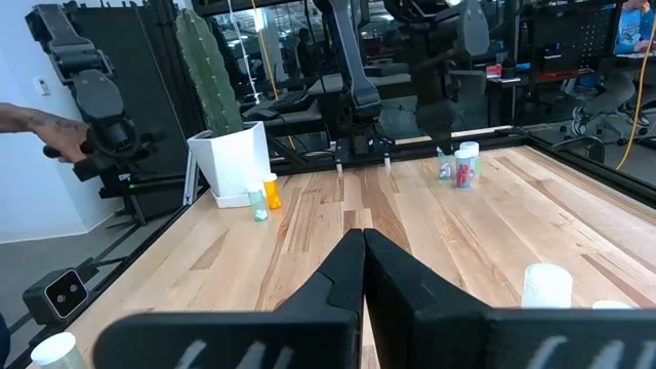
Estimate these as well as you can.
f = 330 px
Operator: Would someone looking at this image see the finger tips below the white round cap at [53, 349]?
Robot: no
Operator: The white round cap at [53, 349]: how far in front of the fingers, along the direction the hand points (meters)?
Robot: 0.094 m
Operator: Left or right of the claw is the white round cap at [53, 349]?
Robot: left
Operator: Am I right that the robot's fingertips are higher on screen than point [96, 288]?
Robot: yes
